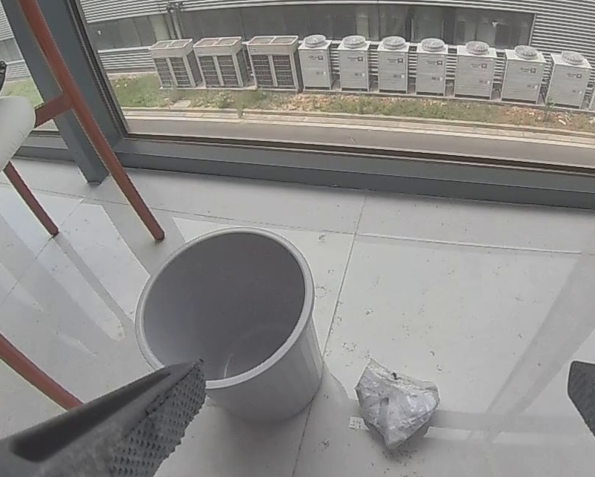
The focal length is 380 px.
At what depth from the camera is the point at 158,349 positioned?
484mm

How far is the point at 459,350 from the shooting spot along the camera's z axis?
0.605m

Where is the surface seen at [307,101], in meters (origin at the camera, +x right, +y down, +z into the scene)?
(0.016, -0.298, 0.814)

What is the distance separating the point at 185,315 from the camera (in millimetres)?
586

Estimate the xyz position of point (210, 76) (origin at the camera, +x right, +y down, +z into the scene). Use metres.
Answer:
(-0.212, -0.363, 0.848)

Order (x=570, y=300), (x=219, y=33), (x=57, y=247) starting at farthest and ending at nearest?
(x=57, y=247) > (x=219, y=33) > (x=570, y=300)

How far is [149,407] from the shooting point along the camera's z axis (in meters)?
0.082

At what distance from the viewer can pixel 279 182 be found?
97.3cm

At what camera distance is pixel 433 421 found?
543 mm

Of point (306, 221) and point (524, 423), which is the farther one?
point (306, 221)

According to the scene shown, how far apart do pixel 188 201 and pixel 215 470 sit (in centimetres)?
63.2

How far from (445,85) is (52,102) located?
0.731 metres

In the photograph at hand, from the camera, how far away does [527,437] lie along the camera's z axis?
487 millimetres

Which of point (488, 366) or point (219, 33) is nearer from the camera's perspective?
point (488, 366)

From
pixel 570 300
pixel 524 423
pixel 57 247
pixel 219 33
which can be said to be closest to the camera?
pixel 524 423

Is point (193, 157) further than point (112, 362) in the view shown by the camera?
Yes

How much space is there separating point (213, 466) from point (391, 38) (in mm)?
788

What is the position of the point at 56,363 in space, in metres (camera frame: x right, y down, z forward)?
(-0.496, 0.258, 0.740)

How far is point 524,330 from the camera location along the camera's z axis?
595mm

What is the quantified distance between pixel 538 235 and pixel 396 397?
0.465 m

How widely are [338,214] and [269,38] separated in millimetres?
406

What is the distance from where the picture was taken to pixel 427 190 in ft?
2.705

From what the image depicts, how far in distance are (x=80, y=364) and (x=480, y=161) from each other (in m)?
0.940
